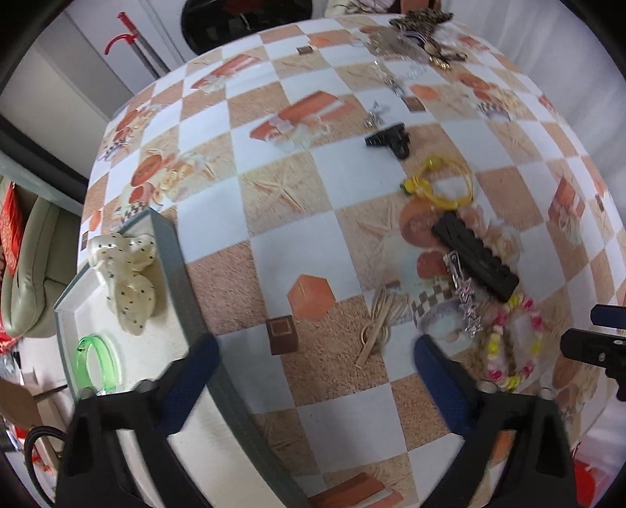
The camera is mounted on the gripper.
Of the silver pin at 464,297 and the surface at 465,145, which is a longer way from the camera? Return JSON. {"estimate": "surface at 465,145"}
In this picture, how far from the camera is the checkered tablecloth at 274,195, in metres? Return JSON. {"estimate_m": 0.183}
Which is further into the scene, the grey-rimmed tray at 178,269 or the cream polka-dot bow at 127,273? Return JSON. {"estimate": "grey-rimmed tray"}
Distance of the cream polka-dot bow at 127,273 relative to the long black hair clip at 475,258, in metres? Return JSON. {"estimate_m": 0.250}
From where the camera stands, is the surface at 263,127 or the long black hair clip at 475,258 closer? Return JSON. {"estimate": "long black hair clip at 475,258"}
